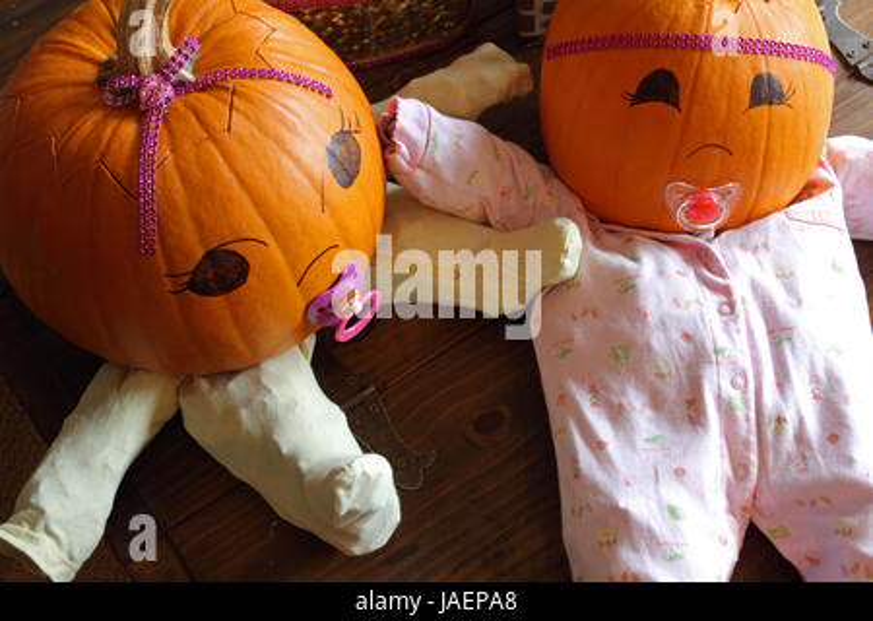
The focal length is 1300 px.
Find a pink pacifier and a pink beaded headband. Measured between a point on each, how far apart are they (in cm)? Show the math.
Pink pacifier: at (346, 305), depth ≈ 86.3 cm
Pink beaded headband: at (689, 45), depth ≈ 84.1 cm
Gap across the image ≈ 28.1 cm
Depth gap = 86.3 - 84.1 = 2.2 cm
Distance = sqrt(gap across the image^2 + depth gap^2) = sqrt(28.1^2 + 2.2^2) = 28.2 cm
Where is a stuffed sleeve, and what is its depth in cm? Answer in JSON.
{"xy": [470, 169], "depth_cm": 90.8}
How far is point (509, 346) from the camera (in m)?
0.95
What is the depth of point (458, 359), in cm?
94.7
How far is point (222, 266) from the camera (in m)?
0.80
